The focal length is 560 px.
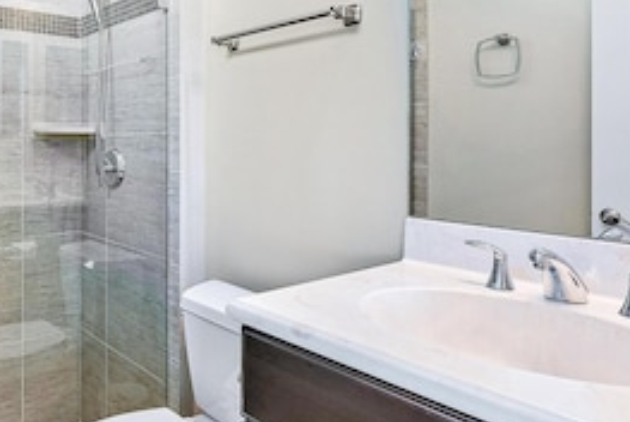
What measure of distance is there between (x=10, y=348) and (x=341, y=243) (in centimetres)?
127

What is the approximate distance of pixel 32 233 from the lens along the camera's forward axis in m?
1.87

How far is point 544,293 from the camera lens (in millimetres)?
1134

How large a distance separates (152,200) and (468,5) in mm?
1125

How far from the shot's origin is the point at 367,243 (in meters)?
1.43

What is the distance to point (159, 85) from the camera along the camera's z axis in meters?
1.79

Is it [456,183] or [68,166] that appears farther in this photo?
[68,166]

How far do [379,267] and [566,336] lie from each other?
14.1 inches

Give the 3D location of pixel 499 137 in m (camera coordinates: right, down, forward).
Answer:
(0.33, -0.16, 1.24)

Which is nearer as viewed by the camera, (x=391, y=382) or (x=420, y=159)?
(x=391, y=382)

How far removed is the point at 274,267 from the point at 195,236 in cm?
32

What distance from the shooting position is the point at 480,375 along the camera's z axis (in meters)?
0.75

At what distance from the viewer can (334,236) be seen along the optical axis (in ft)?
4.89

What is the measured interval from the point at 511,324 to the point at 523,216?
22 centimetres

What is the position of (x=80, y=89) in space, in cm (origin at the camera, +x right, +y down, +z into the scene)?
(-87, -45, 188)

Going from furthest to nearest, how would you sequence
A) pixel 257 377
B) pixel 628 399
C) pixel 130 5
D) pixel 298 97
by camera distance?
1. pixel 130 5
2. pixel 298 97
3. pixel 257 377
4. pixel 628 399

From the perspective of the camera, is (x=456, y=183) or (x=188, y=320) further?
(x=188, y=320)

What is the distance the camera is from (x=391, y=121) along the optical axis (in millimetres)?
1353

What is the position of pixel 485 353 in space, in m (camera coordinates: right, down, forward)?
(0.26, 0.24, 1.13)

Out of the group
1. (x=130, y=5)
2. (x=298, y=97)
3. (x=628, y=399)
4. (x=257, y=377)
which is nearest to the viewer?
(x=628, y=399)

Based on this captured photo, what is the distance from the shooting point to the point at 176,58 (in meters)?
1.74

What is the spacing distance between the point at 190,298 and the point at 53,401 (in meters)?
0.90

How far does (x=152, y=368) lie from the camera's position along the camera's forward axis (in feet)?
6.21
